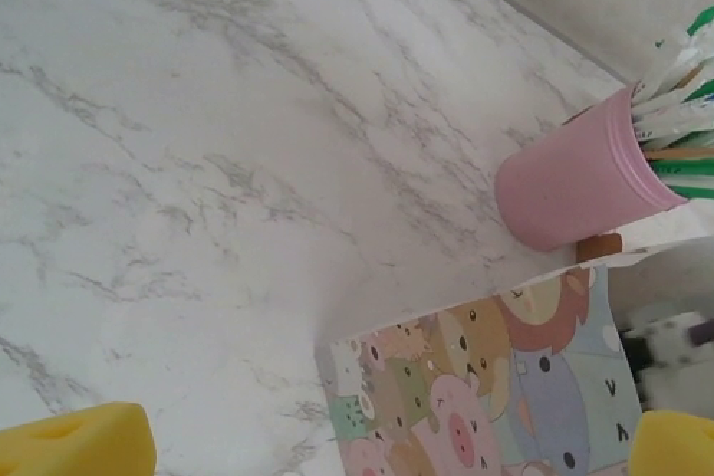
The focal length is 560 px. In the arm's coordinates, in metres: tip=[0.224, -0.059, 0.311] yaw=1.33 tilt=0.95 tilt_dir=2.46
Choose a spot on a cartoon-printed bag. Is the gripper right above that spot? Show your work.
Cartoon-printed bag: at (486, 414)
Spot straight below the gripper: (141, 440)
Error right in the image ≈ 0.123 m
Error up in the image ≈ 0.014 m
Image right, in the arm's axes = (cos(yaw), sin(yaw)) = (cos(1.33), sin(1.33)) = (0.238, 0.971)
Image up, in the arm's axes = (-sin(yaw), cos(yaw)) = (-0.971, 0.238)
Move = error right * image right + error up * image up = 0.123 * (0.238, 0.971) + 0.014 * (-0.971, 0.238) = (0.016, 0.123) m
Target = tip + move = (0.224, -0.059) + (0.016, 0.123) = (0.240, 0.064) m
Length of the move = sqrt(0.016^2 + 0.123^2) = 0.124 m
Lined up (within 0.02 m)? 0.124 >= 0.02, so no
